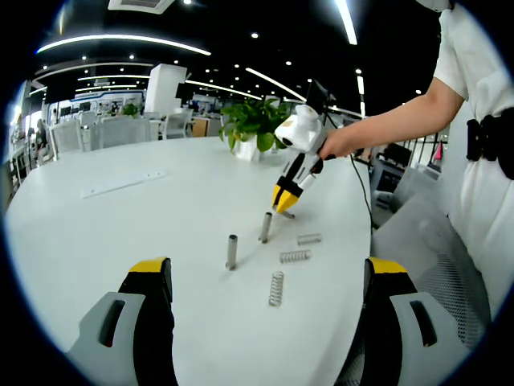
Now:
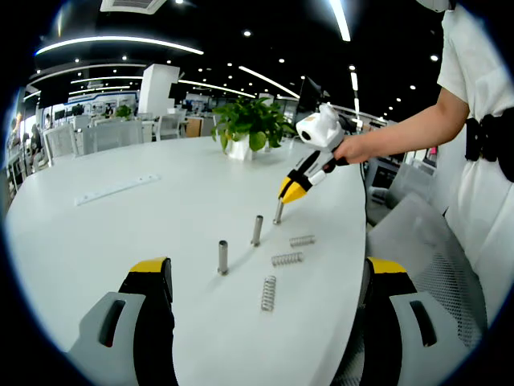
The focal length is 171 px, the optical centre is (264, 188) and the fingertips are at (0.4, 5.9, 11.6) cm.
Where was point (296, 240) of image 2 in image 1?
[303, 237]
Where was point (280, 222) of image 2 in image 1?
[288, 220]
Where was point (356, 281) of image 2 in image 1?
[361, 280]
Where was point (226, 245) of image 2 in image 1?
[235, 239]
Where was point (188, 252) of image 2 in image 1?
[193, 249]
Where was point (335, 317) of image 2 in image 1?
[340, 314]
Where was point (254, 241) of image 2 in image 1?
[262, 238]
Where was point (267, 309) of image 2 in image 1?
[275, 305]
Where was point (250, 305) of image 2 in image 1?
[258, 301]
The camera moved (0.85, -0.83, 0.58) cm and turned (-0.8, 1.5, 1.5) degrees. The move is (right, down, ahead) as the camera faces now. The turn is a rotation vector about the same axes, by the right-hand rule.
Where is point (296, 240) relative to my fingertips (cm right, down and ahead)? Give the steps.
Same point in image 1: (303, 237)
Lens distortion: small
Corrected for the turn = (303, 237) rotated by (0.8, -1.5, -1.5) degrees = (299, 233)
Disparity in y = 233 − 240 = -7 px, too small to triangulate
Depth ≈ 31.4 cm
Right of the camera ≈ 6.2 cm
Down from the camera ≈ 9.8 cm
Offset = (right, down, depth) − fingertips = (6.2, 9.8, 31.4) − (0.4, 5.9, 11.6) = (5.8, 3.9, 19.8) cm
Between the fingers? no
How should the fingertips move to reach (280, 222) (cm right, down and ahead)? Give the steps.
Same point in image 1: (288, 220)
Lens distortion: small
Corrected for the turn = (288, 220) rotated by (0.8, -1.5, -1.5) degrees = (284, 217)
Disparity in y = 217 − 222 = -5 px, too small to triangulate
Depth ≈ 36.0 cm
Right of the camera = (x − centre x) × depth / focal length = (280 − 264) × 36.0 / 171 = 3.4 cm
Down from the camera = (y − centre y) × depth / focal length = (222 − 188) × 36.0 / 171 = 7.2 cm
Offset = (right, down, depth) − fingertips = (3.4, 7.2, 36.0) − (0.4, 5.9, 11.6) = (3.0, 1.3, 24.4) cm
Between the fingers? no
